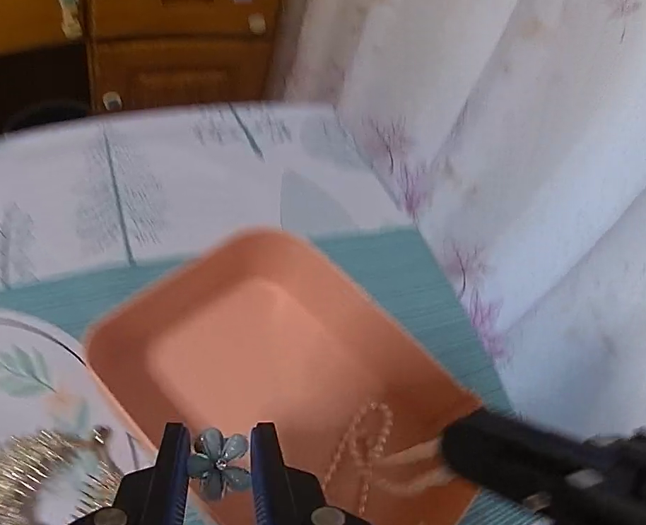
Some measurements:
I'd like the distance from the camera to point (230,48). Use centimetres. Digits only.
73.2
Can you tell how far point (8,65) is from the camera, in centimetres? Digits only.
54.9
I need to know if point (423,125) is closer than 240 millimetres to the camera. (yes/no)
no
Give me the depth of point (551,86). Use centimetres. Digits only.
32.7
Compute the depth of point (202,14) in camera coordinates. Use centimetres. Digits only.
65.5
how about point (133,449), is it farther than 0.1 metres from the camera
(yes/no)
yes
